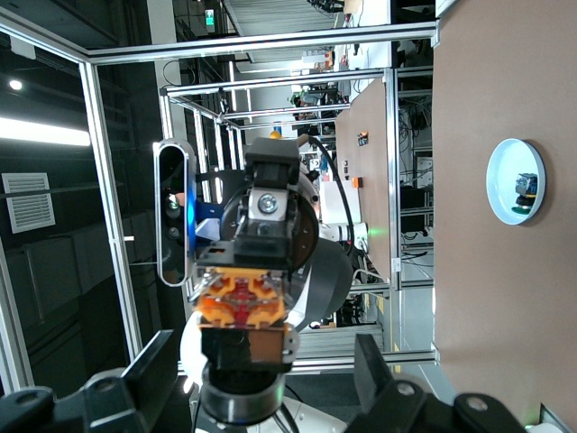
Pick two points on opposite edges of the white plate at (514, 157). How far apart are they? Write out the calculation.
Real span ≈ 17.9 cm
Edges: (516, 139), (516, 224)
Span in the image = 224 - 139 = 85 px
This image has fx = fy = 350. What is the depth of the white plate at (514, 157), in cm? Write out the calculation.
Distance = focal length * real span / span in the image = 350 * 17.9 / 85 = 73.7 cm
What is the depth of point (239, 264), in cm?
18.1
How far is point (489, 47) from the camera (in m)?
0.826
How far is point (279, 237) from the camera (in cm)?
19.7
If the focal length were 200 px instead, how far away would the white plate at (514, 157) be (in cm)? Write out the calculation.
Distance = focal length * real span / span in the image = 200 * 17.9 / 85 = 42.1 cm
